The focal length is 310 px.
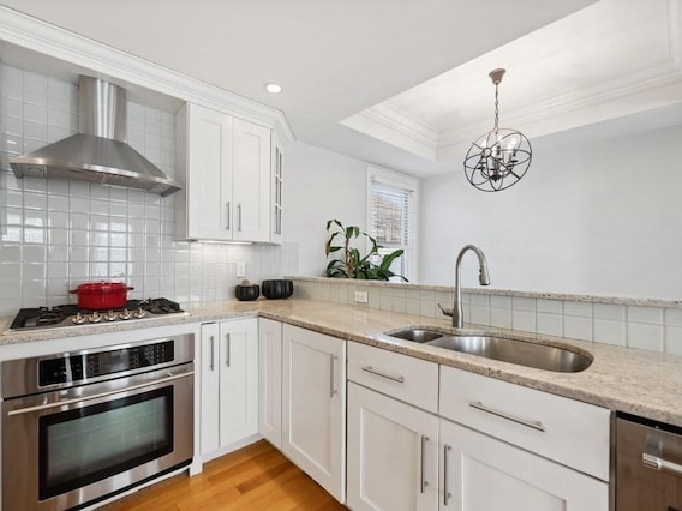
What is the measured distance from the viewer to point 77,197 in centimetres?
182

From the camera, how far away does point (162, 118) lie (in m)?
2.16

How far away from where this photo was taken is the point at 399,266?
4.22 metres

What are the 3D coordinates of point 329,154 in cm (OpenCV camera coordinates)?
(-13, -107, 329)

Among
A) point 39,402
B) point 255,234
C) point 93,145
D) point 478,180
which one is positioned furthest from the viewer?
point 478,180

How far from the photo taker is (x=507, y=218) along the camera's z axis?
3.79 metres

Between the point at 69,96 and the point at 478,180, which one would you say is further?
the point at 478,180

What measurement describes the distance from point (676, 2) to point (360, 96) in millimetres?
1732

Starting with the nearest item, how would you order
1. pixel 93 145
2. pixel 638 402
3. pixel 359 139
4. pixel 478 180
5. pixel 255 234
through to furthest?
pixel 638 402 < pixel 93 145 < pixel 255 234 < pixel 359 139 < pixel 478 180

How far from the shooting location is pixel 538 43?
208cm

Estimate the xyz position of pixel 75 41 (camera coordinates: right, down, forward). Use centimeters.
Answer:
(-133, -107, 152)

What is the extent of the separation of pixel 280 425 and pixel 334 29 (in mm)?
2129

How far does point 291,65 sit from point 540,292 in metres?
1.75

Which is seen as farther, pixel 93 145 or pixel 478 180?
pixel 478 180

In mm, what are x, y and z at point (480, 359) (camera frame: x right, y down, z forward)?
(479, 358, 1093)

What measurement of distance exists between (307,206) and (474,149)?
1.92 meters

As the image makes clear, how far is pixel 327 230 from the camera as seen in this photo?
3245 mm

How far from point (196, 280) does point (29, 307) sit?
0.90 metres

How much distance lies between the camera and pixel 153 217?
82.9 inches

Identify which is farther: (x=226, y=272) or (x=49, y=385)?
(x=226, y=272)

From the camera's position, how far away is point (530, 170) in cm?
360

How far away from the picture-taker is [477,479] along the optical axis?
3.37 ft

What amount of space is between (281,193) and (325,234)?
685 mm
